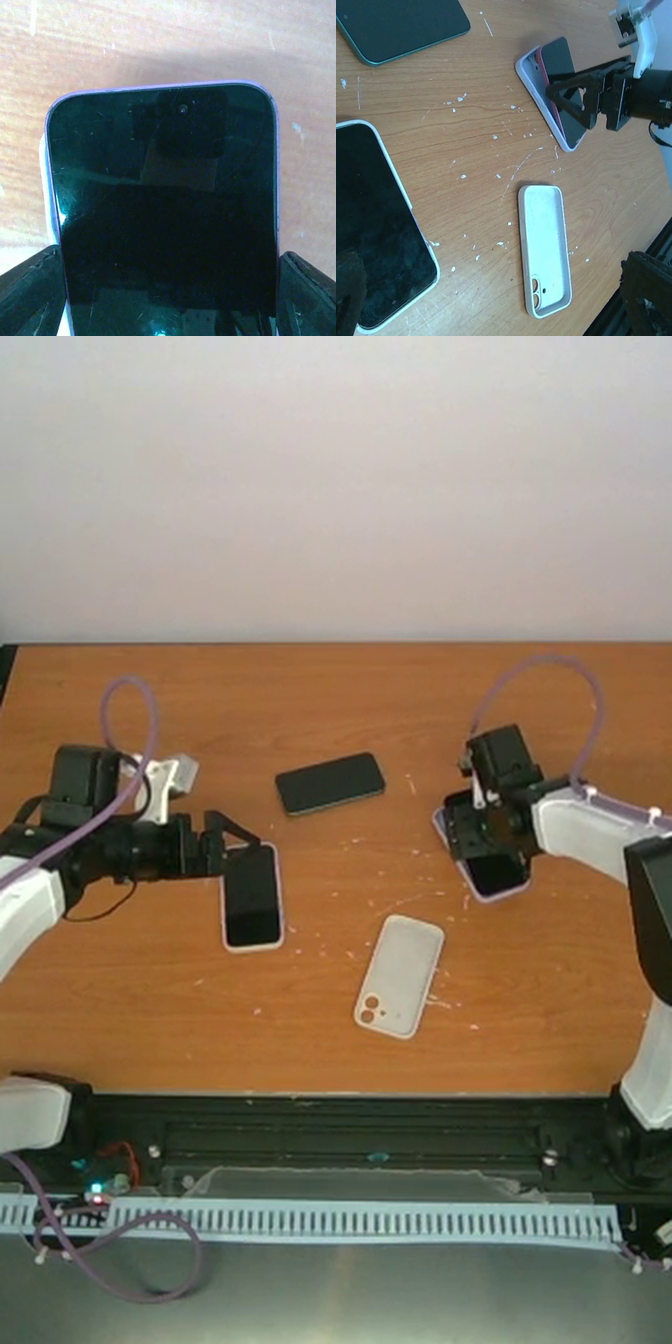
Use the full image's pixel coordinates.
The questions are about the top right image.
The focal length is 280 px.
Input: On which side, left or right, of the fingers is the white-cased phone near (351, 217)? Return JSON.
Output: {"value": "left"}
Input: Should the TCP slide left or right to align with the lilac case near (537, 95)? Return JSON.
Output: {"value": "right"}
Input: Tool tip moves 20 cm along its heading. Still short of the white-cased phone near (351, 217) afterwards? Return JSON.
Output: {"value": false}
